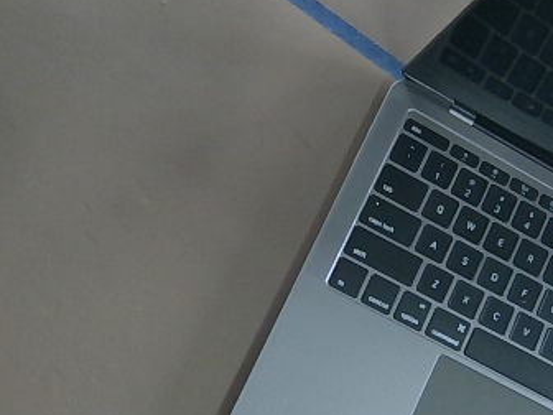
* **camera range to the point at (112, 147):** 39 cm
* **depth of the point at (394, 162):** 41 cm
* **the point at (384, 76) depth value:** 42 cm
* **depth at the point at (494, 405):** 40 cm
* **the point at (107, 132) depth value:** 39 cm
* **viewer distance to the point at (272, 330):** 38 cm
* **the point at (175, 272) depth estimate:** 38 cm
